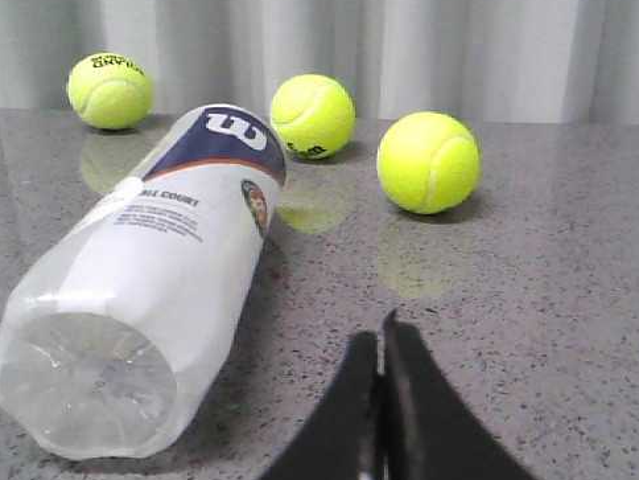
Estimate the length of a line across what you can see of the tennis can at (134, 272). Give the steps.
True size ~ 6.9 cm
Opposite edges: (67, 232), (233, 332)
Size in the image = sqrt((233 - 67)**2 + (332 - 232)**2) = 194 px
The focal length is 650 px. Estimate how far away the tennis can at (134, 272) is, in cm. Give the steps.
Distance = focal length * true size / size in the image = 650 * 6.9 / 194 = 23.1 cm
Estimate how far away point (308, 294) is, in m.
0.332
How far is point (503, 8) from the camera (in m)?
0.633
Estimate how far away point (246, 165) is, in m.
0.318
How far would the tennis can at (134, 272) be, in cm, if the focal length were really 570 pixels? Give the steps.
Distance = focal length * true size / size in the image = 570 * 6.9 / 194 = 20.3 cm
